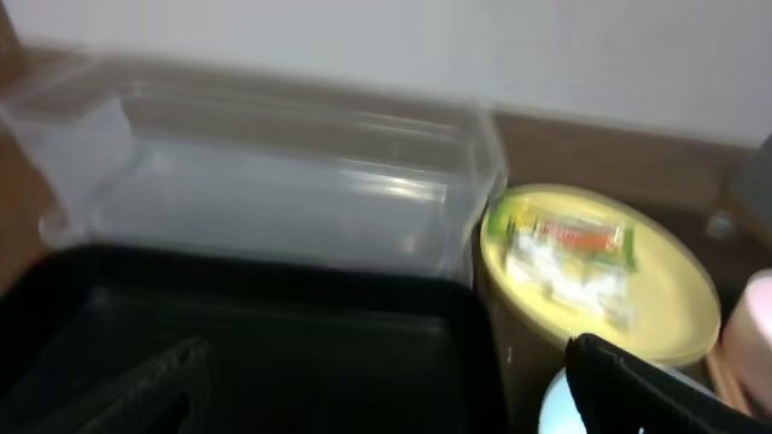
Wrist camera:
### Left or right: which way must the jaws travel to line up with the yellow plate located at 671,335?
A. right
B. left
A

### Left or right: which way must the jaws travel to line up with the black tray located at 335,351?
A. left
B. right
A

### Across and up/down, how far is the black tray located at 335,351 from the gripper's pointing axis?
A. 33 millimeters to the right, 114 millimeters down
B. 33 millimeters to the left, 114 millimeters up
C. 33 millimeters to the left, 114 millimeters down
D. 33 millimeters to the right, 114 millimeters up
C

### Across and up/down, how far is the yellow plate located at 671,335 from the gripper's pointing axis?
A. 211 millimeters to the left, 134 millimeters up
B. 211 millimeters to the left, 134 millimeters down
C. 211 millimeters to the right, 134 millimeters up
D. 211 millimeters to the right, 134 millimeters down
D

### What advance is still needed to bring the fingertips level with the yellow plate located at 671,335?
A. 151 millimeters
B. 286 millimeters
A

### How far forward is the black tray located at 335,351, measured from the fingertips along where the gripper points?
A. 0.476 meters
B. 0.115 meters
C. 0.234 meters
B

